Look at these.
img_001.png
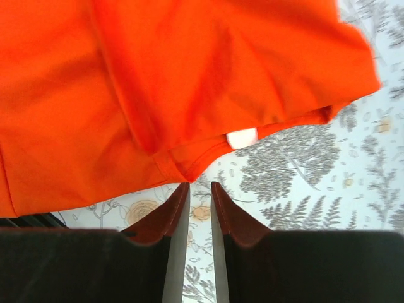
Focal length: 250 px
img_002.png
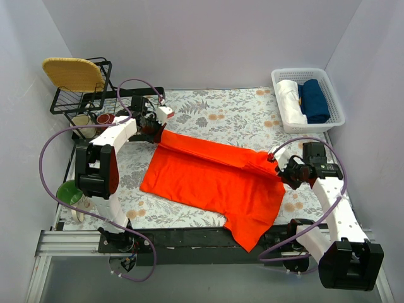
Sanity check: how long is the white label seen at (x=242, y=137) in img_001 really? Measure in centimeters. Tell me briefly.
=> Around 2.6cm, longest side.
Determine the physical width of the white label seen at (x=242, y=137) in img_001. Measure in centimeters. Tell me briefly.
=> Maybe 1.5cm.
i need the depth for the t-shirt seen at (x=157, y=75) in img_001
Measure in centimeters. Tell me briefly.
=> About 19.9cm from the camera.
